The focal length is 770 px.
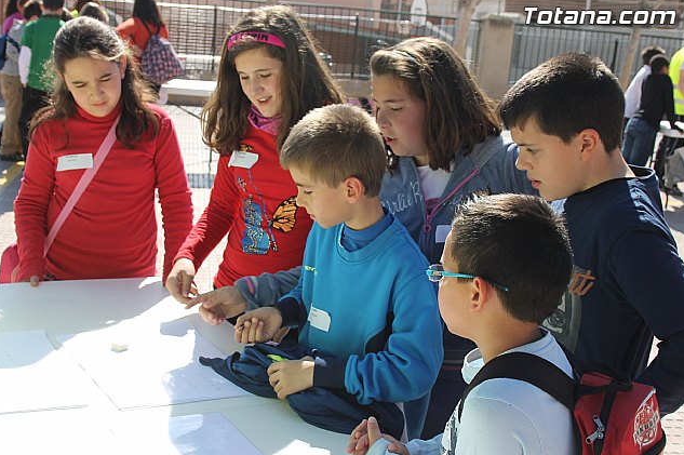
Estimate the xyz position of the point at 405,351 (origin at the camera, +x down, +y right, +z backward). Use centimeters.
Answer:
(26, 14, -163)

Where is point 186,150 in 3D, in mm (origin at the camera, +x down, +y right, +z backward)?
(-906, -1837, -9068)

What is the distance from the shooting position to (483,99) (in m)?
2.09

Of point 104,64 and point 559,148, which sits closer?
point 559,148

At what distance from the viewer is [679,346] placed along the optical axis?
1423 millimetres

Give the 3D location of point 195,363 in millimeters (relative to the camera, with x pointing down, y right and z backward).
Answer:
(340, -367, -1921)

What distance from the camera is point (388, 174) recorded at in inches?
83.2

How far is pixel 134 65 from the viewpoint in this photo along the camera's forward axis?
2659 mm

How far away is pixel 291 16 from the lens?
2.34 m

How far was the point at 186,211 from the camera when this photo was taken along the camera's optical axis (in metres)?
2.61

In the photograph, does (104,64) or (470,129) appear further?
(104,64)

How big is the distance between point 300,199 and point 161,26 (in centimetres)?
606

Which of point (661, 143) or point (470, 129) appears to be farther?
point (661, 143)

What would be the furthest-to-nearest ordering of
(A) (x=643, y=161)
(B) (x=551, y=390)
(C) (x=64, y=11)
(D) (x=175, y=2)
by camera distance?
1. (D) (x=175, y=2)
2. (A) (x=643, y=161)
3. (C) (x=64, y=11)
4. (B) (x=551, y=390)

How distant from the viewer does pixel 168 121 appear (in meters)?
2.65

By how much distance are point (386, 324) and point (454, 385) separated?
0.38 m

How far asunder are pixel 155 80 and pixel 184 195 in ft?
16.5

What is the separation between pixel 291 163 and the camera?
1.78m

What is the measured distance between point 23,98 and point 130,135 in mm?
5418

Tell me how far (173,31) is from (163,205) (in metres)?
14.5

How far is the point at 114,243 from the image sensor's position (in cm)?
262

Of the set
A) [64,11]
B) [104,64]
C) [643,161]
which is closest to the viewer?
[104,64]

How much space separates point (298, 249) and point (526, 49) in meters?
17.4
